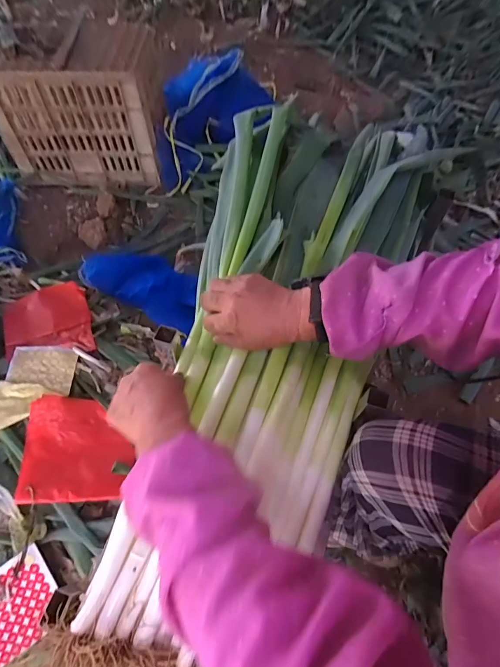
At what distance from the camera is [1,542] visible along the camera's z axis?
0.637 metres

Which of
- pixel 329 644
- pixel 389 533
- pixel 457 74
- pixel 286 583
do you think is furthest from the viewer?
pixel 457 74

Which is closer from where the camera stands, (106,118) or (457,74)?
(106,118)

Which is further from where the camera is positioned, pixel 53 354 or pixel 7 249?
pixel 7 249

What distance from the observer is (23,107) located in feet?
3.855

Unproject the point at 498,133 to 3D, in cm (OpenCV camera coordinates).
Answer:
(95.0, -71.3, 154.7)

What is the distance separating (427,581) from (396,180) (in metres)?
0.717

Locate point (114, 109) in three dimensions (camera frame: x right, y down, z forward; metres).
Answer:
(-0.404, -0.619, 1.177)

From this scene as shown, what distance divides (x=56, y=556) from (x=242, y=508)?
64.2 centimetres

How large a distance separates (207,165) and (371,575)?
4.256ft

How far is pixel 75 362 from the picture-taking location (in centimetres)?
87.5

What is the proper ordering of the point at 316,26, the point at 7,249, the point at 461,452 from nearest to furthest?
the point at 461,452 < the point at 7,249 < the point at 316,26

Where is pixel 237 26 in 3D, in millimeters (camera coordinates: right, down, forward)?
(-75, -1518, 2195)

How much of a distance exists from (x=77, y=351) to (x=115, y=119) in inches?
28.94

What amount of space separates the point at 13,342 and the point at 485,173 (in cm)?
159.0

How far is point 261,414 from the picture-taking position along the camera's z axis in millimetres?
408

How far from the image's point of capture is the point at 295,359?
0.428 metres

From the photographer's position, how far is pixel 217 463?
0.886 ft

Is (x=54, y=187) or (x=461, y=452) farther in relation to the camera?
(x=54, y=187)

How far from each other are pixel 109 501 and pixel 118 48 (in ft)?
5.328

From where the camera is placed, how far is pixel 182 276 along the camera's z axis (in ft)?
3.410

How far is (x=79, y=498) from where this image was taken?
0.677 metres

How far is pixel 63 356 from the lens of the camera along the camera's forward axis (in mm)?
874
